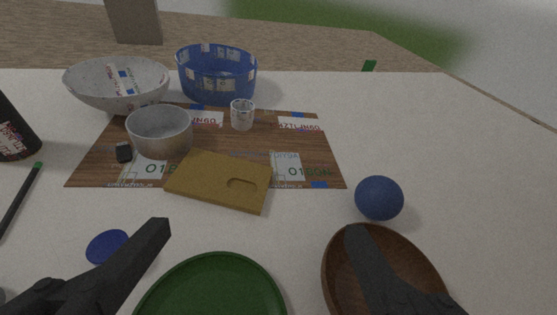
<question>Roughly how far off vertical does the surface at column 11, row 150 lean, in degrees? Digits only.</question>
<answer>0</answer>
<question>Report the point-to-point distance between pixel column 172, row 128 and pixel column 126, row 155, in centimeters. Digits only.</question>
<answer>9.1</answer>
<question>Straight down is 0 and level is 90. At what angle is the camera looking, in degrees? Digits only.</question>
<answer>46</answer>
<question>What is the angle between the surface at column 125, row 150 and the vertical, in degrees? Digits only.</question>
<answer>89</answer>
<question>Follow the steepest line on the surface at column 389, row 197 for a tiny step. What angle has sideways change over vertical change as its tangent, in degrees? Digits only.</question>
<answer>54</answer>
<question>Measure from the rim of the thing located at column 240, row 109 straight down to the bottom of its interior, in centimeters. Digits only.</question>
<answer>4.2</answer>
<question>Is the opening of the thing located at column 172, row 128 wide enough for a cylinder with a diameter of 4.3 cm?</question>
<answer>yes</answer>
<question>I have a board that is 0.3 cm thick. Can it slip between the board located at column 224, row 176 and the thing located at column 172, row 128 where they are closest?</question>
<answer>yes</answer>
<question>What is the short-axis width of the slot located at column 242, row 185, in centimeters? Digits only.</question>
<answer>2.2</answer>
